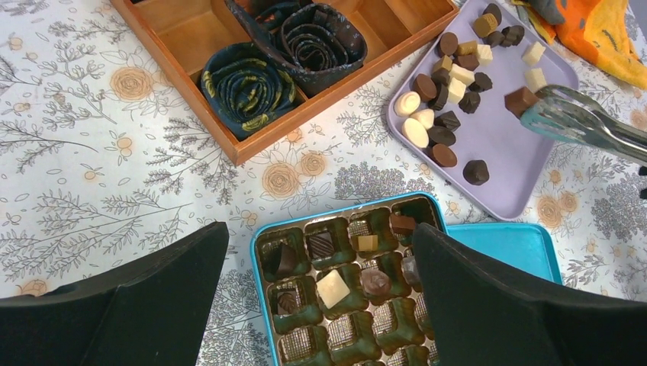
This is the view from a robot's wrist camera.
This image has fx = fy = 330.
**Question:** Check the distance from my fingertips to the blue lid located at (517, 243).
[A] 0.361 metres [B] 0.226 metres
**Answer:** A

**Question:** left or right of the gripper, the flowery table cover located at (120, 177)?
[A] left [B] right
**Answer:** A

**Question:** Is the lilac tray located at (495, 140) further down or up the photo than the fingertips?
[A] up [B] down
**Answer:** A

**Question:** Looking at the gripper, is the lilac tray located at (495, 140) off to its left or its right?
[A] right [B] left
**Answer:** A

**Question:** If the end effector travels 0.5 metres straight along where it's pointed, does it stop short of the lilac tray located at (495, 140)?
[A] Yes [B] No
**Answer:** B

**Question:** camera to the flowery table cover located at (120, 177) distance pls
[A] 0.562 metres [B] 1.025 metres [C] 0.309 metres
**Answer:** C

